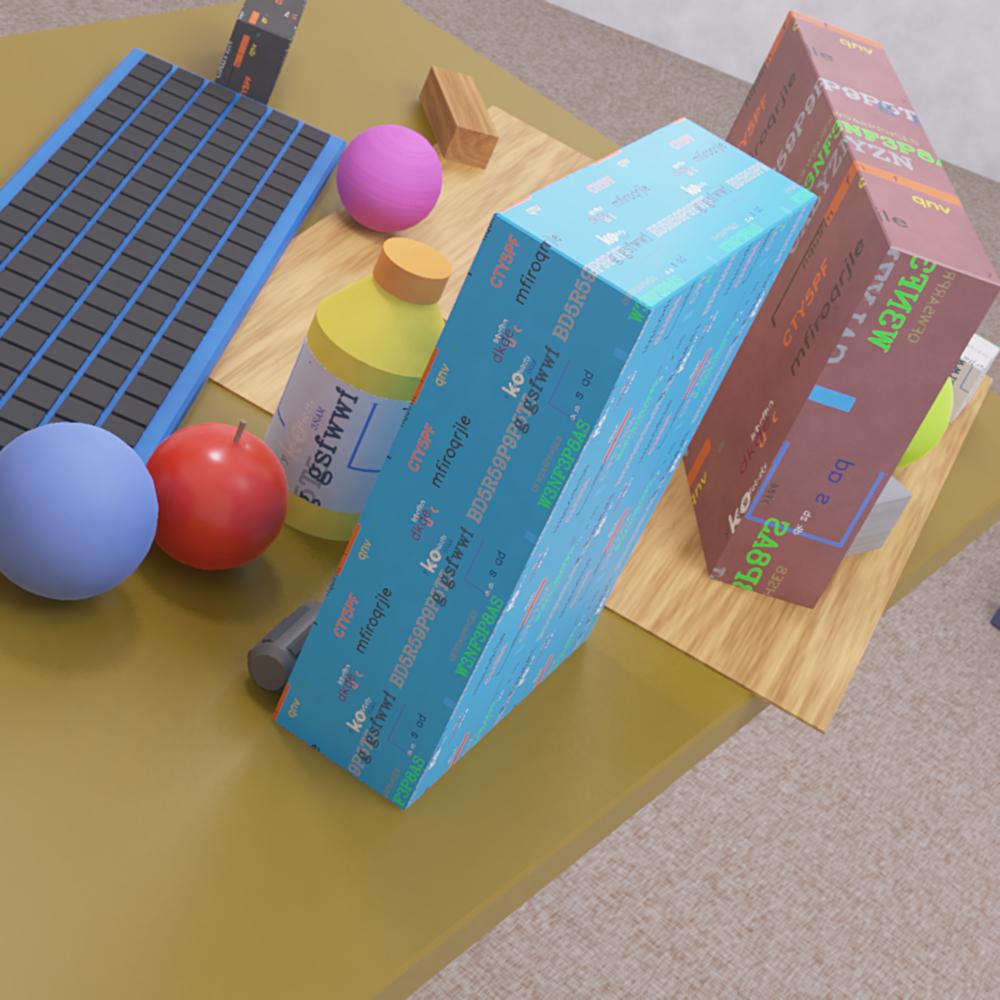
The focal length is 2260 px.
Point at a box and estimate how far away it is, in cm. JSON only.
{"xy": [259, 47], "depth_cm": 125.8}
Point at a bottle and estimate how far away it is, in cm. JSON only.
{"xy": [356, 386], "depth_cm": 92.2}
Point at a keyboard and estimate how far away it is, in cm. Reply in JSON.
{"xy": [144, 248], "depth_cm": 107.0}
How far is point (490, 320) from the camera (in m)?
0.750
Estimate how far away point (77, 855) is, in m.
0.753
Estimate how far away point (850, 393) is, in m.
1.003
